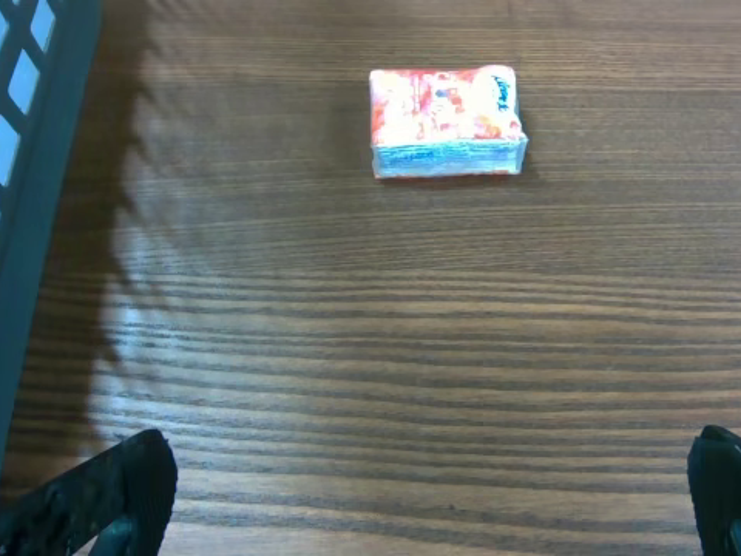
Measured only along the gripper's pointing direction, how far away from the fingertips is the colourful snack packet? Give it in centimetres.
18 cm

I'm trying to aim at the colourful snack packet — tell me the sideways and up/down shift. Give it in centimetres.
0 cm right, then 4 cm up

